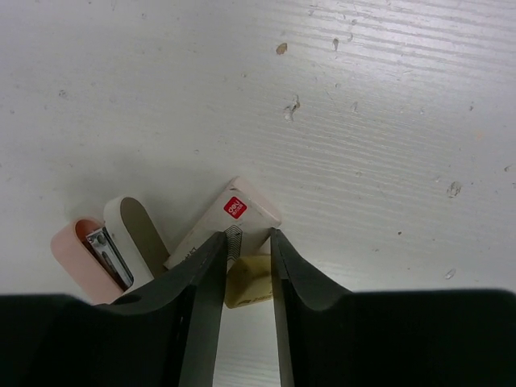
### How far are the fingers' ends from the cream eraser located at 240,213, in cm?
Estimated at 1.2 centimeters.

